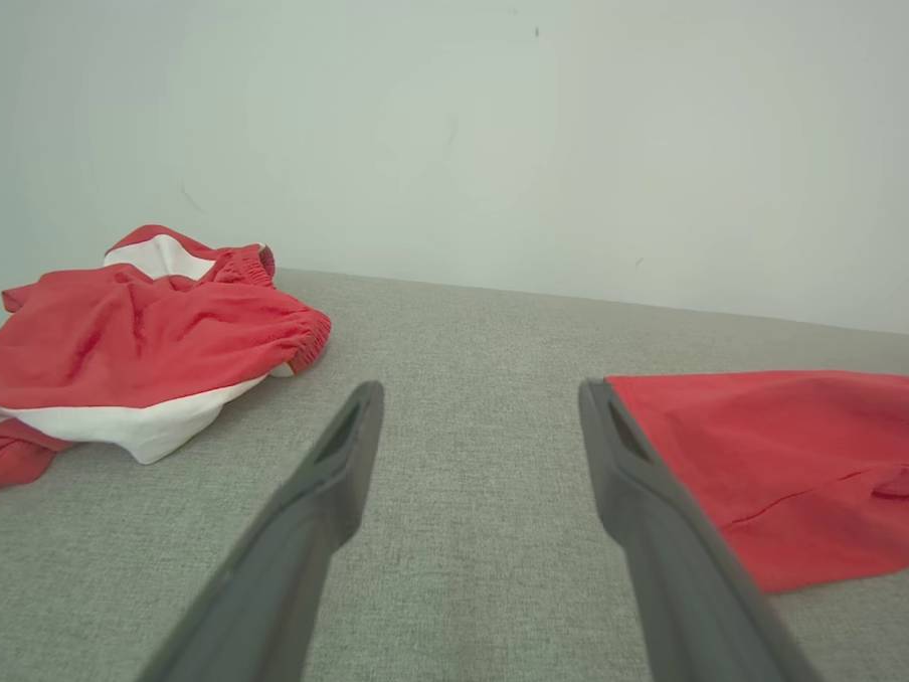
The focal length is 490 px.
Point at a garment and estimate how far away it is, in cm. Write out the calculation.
Position in the image: (848, 469)
Opposite edges: (860, 373), (894, 571)
Size in the image = √((894 - 860)² + (571 - 373)²) = 201 px
Real size ≈ 10.7 cm
Depth = focal length × real size / size in the image = 490 × 10.7 / 201 = 26.1 cm
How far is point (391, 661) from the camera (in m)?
0.18
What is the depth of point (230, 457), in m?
0.24
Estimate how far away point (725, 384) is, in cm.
30.8
